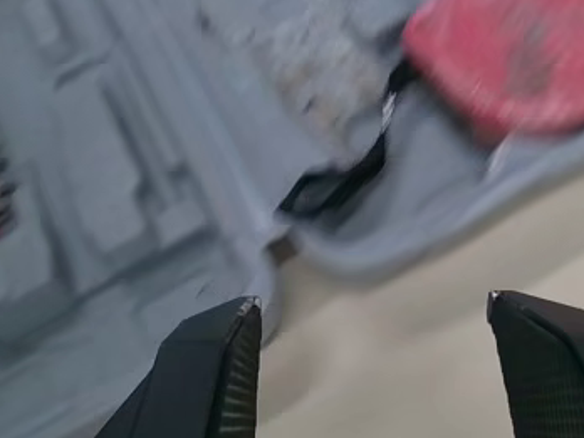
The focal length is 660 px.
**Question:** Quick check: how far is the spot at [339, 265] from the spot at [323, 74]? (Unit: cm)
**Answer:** Around 6.8 cm, point to point.

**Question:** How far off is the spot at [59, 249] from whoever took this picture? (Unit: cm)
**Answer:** It's about 19.1 cm away.

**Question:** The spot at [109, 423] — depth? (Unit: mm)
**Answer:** Looks like 69 mm.

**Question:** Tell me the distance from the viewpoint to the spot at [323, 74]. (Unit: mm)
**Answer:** I'd estimate 206 mm.

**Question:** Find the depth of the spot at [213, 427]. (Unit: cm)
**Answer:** 6.6 cm, roughly.

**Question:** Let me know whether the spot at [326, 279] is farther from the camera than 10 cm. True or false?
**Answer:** True.

